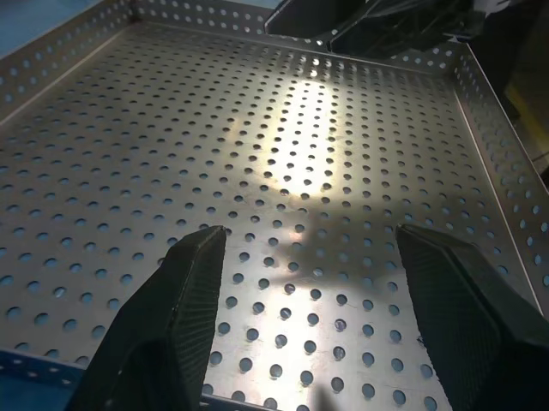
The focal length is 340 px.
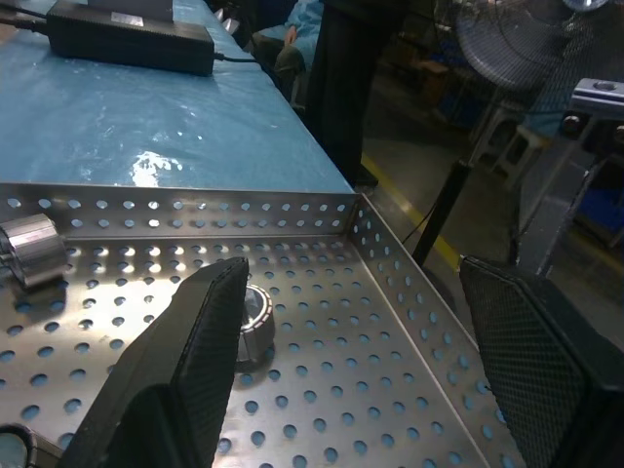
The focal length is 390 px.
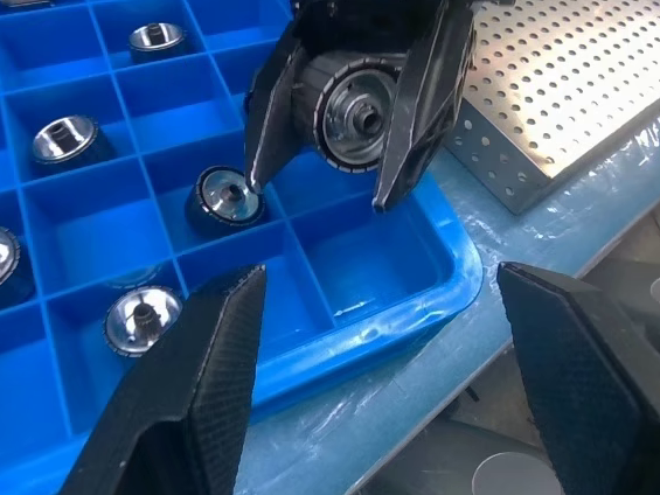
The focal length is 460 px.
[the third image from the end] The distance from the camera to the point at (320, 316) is 18.1 centimeters.
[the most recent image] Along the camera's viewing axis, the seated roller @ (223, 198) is 21.2 centimeters out.
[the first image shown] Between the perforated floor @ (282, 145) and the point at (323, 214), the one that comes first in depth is the point at (323, 214).
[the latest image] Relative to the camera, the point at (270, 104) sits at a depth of 15.0 centimeters.
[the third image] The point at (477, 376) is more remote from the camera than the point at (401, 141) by 9.9 centimeters.
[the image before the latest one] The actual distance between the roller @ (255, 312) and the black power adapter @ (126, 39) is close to 47.4 centimeters.
